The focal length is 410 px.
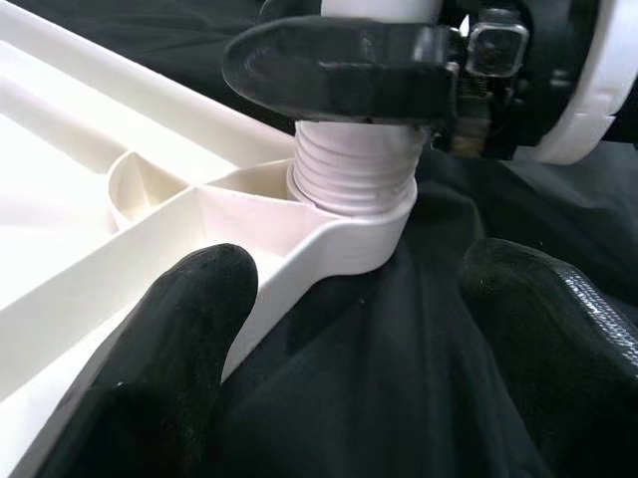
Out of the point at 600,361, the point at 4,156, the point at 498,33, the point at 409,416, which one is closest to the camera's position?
the point at 600,361

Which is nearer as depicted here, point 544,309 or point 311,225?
point 544,309

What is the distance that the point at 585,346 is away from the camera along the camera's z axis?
0.061 metres

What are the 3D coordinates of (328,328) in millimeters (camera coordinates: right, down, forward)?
(2, 32, 146)

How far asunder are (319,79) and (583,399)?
7.7cm

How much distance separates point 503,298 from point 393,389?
0.210 ft

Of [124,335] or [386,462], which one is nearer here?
[124,335]

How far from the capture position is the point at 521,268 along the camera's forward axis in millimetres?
76

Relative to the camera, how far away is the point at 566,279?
0.069 m

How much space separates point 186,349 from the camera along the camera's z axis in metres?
0.065

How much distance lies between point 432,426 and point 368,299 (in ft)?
0.167

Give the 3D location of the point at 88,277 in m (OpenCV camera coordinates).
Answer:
(-0.073, 0.012, 0.126)

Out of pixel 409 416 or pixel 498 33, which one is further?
pixel 409 416

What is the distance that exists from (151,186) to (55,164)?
0.193 ft

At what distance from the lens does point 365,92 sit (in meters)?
0.088

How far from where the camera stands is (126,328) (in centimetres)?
6.3

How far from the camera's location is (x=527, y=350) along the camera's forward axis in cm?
7.3

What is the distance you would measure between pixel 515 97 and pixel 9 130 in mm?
235

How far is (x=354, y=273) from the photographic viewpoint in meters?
0.164

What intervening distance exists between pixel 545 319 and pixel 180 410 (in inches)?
2.43

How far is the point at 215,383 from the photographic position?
0.259 ft

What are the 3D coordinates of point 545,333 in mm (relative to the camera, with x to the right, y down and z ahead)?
(38, 16, 69)

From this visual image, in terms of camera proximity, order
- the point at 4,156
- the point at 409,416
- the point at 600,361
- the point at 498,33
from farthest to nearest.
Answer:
the point at 4,156 → the point at 409,416 → the point at 498,33 → the point at 600,361
